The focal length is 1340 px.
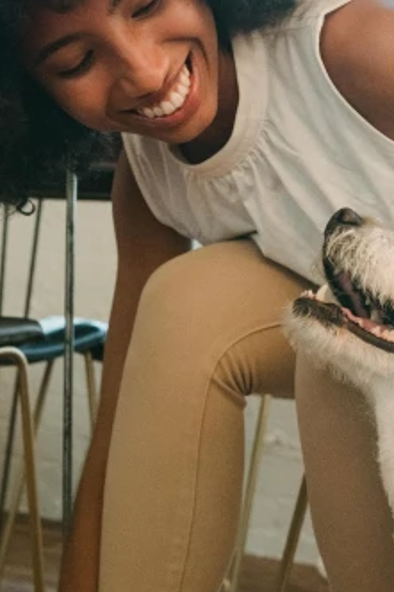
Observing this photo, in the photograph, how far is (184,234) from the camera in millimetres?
1446

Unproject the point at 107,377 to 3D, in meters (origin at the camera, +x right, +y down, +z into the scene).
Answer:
(-0.09, 0.08, 1.40)

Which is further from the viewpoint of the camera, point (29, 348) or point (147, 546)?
point (29, 348)

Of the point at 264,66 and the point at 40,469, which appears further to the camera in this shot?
the point at 40,469

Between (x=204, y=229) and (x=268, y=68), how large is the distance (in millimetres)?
185

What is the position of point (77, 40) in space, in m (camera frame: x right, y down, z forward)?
(-0.11, -0.23, 1.23)

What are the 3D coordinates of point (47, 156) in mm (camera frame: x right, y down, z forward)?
(-162, -151, 1482)

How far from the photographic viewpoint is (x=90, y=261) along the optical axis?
3.27 metres

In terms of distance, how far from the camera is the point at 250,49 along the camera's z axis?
1263 millimetres

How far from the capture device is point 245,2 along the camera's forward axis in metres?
1.26

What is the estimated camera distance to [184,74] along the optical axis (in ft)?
4.03

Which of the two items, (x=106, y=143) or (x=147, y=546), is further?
(x=106, y=143)

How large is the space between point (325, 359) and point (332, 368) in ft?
0.14

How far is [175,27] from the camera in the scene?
1.22 m

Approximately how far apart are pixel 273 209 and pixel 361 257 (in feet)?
0.83

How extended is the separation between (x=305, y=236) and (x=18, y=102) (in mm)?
332

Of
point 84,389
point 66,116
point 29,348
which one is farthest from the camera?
point 84,389

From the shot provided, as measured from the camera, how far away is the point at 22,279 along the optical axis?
3.43 m

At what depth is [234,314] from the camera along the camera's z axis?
1180 millimetres

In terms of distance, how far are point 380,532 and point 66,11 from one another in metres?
0.54

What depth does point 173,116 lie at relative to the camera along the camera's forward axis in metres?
1.23

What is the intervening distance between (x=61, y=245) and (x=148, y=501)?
2257 millimetres

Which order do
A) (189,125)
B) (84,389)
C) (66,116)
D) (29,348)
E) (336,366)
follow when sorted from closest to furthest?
(336,366) → (189,125) → (66,116) → (29,348) → (84,389)
